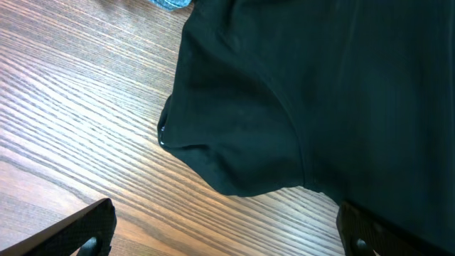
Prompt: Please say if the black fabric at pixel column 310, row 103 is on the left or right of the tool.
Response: Right

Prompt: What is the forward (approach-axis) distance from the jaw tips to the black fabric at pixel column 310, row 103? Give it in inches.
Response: 4.7 inches

